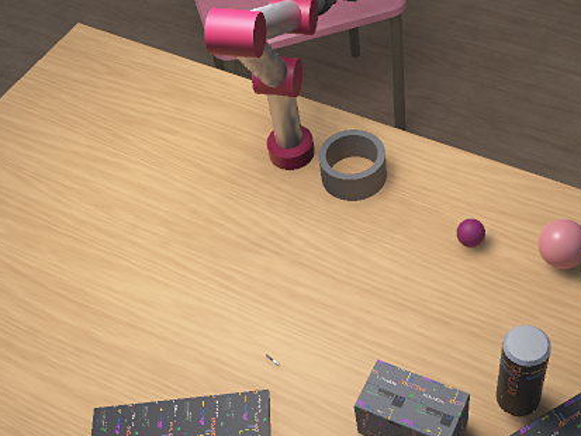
### What's the z-distance of the can located at 522,369 from the camera? No need to be exact.
95 cm

### Estimate the distance from the camera to pixel 348,134. No need to be exact.
131 cm

### Could you work out the distance between the can located at 522,369 and pixel 574,236? No need to be exact.
25 cm

### How far off is pixel 343,89 from whoever took this picture? No need to be exact.
244 cm

### Find the depth of pixel 549,305. No need to be exact.
114 cm

### how about pixel 297,18, is it farther than 70 cm from the camera
Reply YES or NO.
YES

### How far is it from pixel 549,305 over to pixel 343,89? No need to be exact.
139 cm

